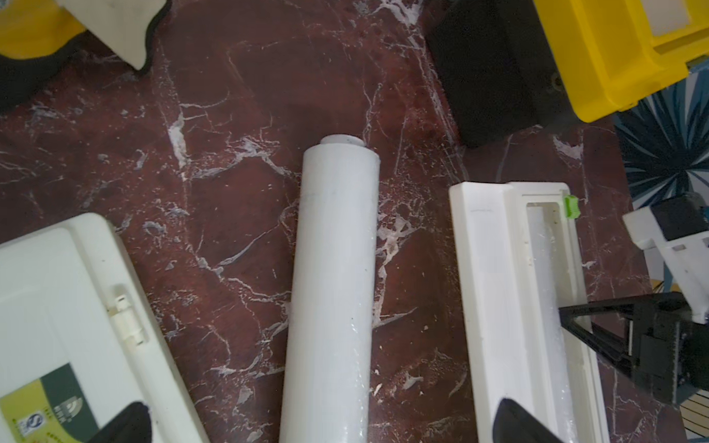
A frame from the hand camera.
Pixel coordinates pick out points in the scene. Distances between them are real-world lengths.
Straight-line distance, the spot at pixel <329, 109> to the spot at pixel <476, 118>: 0.164 metres.
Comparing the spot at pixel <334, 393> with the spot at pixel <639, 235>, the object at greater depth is the spot at pixel <639, 235>.
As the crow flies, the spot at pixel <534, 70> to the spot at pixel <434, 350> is 0.265 metres.
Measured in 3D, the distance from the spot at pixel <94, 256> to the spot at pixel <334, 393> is 0.175 metres.
